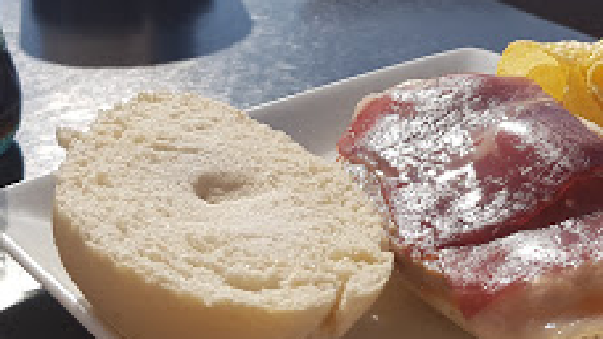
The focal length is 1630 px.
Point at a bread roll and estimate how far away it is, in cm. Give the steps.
Location: (212, 234)
Endpoints: (59, 176), (376, 295)
Size in pixels = sqrt((376 - 59)^2 + (295 - 176)^2) = 339 px
Actual size: about 8.2 cm
Distance = focal length * actual size / size in pixels = 1630 * 8.2 / 339 = 39.4 cm
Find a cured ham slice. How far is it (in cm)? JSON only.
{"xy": [532, 229], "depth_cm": 40.0}
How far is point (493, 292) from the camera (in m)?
0.381
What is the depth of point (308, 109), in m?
0.505
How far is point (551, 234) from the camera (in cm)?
39.6
